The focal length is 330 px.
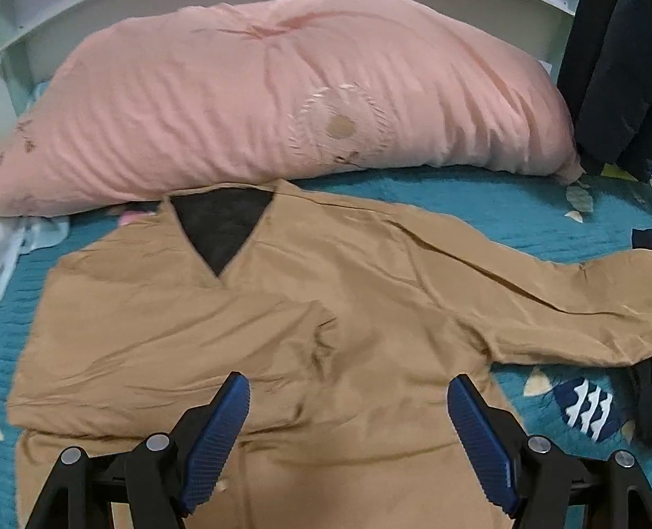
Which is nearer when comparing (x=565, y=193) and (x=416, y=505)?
(x=416, y=505)

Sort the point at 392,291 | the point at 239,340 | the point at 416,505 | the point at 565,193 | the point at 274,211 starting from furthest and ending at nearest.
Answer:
the point at 565,193, the point at 274,211, the point at 392,291, the point at 239,340, the point at 416,505

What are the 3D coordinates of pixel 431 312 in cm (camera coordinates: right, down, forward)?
(9.1, 4.0, 26.9)

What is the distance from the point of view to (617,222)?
422mm

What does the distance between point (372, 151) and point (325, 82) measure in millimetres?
103

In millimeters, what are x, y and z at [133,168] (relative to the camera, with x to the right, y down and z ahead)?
(-233, -120, 336)

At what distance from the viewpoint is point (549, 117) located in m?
0.358

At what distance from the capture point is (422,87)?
13.16 inches

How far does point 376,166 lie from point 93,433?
42.8 centimetres

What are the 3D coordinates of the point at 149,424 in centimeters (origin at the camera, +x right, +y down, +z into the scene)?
(-13.2, 11.3, 19.4)

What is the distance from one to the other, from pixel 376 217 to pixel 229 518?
31.8cm

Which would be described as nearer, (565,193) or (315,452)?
(315,452)

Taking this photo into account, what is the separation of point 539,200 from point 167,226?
0.533 meters

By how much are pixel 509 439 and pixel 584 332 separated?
0.875ft

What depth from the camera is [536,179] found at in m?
0.477

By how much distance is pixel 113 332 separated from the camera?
25.8 centimetres

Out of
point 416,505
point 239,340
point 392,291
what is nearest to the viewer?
point 416,505

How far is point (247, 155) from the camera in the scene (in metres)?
0.360

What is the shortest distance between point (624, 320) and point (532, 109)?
301mm

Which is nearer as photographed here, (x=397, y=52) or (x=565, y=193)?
(x=397, y=52)

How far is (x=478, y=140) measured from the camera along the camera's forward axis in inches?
14.92

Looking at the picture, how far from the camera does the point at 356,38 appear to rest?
0.330m

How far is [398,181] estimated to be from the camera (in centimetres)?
44.2
